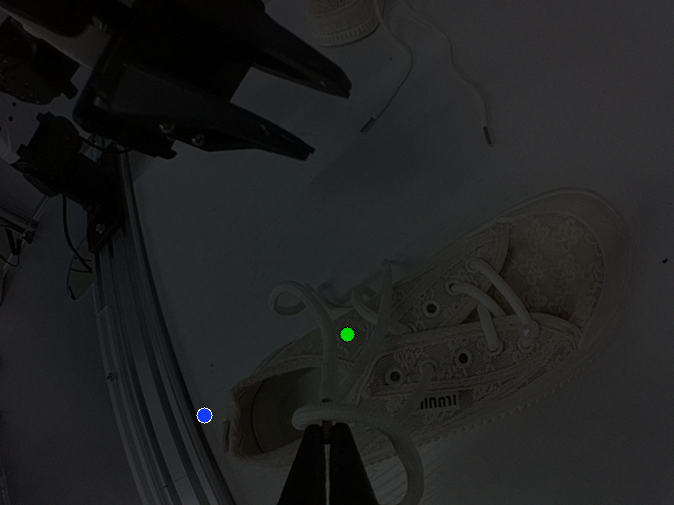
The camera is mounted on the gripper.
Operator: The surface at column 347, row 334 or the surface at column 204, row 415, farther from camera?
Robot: surface at column 204, row 415
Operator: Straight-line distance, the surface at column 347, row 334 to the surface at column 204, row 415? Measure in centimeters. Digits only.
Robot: 16.9
